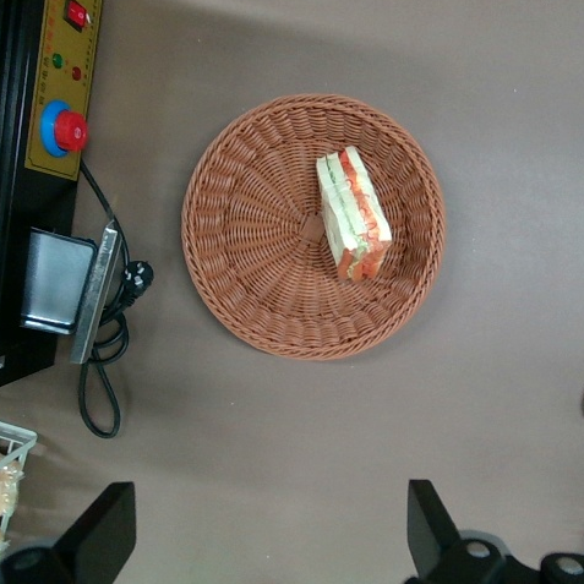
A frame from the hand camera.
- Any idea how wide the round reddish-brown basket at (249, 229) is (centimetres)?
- roughly 29.2 centimetres
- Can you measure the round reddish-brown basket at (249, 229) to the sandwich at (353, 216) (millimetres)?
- My estimate is 154 millimetres.
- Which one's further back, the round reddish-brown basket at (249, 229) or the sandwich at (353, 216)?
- the round reddish-brown basket
